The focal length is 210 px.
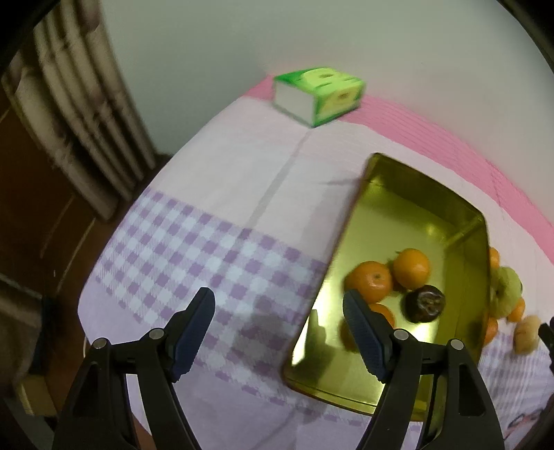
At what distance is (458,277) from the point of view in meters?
0.184

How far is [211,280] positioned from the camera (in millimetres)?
188

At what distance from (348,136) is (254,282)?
25.0 centimetres

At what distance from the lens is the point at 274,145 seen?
10.71 inches

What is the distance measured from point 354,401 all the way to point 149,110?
1.046m

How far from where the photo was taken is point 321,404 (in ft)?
0.447

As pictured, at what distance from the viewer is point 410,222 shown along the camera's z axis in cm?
21.7

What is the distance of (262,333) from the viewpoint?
16.6 cm

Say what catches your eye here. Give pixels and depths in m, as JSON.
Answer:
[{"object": "checked cloth", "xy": [194, 242], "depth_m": 0.206}, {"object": "green tissue pack", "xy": [320, 93], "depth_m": 0.246}, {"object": "gold tin", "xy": [391, 194], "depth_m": 0.235}]

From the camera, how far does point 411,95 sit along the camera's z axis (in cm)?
30.6

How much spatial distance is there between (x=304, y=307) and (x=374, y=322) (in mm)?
103

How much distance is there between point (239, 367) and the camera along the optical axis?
0.501 feet

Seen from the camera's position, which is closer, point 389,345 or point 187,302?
point 389,345

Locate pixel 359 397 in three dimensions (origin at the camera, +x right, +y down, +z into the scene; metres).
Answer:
(0.072, 0.144, 0.137)

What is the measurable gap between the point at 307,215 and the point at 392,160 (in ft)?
0.377

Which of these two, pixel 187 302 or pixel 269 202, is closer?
pixel 187 302

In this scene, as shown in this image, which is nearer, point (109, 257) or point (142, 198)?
point (109, 257)

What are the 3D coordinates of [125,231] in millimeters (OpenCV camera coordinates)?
(-186, -4, 211)
